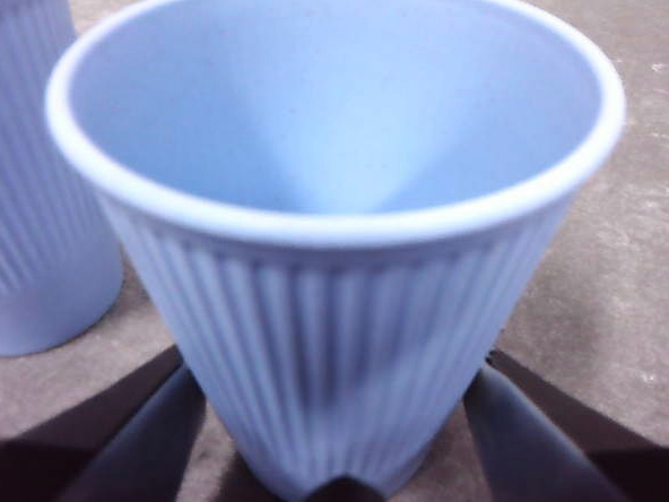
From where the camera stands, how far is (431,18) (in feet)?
0.30

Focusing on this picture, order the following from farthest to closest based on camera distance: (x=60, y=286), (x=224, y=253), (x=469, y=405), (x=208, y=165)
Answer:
1. (x=60, y=286)
2. (x=469, y=405)
3. (x=208, y=165)
4. (x=224, y=253)

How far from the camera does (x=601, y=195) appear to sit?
0.695 feet

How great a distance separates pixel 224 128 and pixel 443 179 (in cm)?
4.5

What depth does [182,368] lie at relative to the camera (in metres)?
0.11

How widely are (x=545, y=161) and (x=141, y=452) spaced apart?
8.7 cm

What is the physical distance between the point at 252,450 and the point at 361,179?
62mm

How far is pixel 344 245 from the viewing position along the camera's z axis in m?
0.05

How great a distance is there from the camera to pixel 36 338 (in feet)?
0.52

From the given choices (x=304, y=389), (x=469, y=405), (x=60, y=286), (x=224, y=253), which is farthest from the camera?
(x=60, y=286)

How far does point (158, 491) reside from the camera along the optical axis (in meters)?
0.10

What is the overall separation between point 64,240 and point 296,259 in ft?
0.40

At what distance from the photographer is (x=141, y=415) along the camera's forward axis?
0.09 metres

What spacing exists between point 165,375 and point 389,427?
0.05 m

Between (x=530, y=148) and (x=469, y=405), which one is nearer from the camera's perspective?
(x=530, y=148)

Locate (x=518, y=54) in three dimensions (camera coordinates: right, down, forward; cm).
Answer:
(3.0, -3.2, 8.2)

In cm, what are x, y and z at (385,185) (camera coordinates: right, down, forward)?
(1.2, -1.5, 11.5)

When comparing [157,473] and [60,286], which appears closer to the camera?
[157,473]

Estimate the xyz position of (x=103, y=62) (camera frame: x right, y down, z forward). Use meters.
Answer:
(-0.034, -0.027, 0.075)

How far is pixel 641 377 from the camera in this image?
153 mm

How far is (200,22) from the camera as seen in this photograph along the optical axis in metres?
0.09

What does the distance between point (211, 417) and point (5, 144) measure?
88 mm

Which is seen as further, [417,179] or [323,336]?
[417,179]
